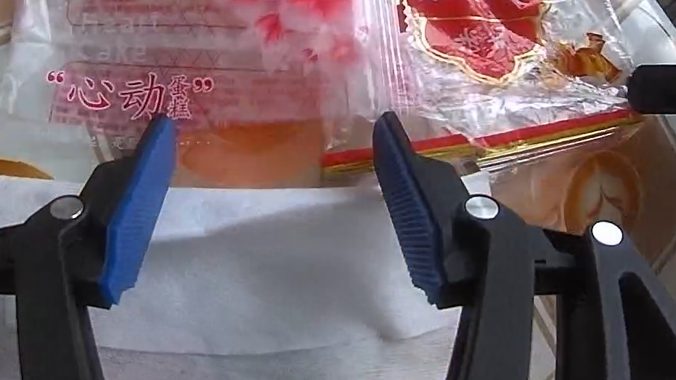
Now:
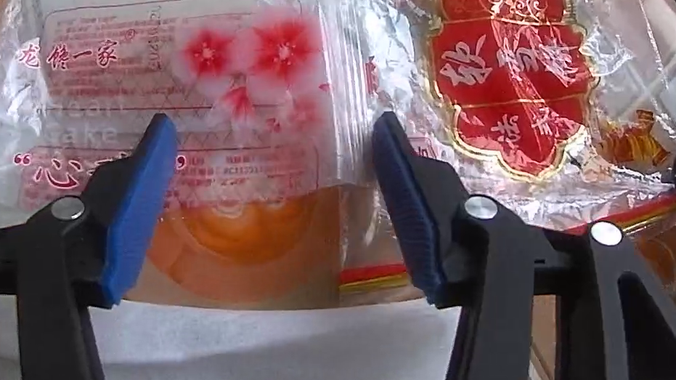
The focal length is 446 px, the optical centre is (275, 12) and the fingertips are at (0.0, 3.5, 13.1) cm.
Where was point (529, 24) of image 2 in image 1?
out of view
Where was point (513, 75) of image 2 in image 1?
out of view
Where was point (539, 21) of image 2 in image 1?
out of view
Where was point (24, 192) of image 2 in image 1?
[56, 109]
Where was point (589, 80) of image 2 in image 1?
[541, 5]
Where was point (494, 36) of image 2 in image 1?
out of view
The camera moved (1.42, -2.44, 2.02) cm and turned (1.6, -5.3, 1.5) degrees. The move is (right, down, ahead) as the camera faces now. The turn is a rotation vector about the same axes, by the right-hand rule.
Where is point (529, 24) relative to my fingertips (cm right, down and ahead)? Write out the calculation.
Same point in image 1: out of view, so can't triangulate
Depth ≈ 14.4 cm
Right of the camera ≈ 9.3 cm
Down from the camera ≈ 0.4 cm
Offset = (right, down, depth) - fingertips = (9.3, 0.4, 14.4) - (0.0, 3.5, 13.1) = (9.3, -3.1, 1.3) cm
Between the fingers? no
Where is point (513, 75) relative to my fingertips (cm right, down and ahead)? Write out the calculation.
Same point in image 1: out of view, so can't triangulate
Depth ≈ 13.4 cm
Right of the camera ≈ 8.0 cm
Down from the camera ≈ 2.1 cm
Offset = (right, down, depth) - fingertips = (8.0, 2.1, 13.4) - (0.0, 3.5, 13.1) = (8.0, -1.4, 0.3) cm
Between the fingers? no
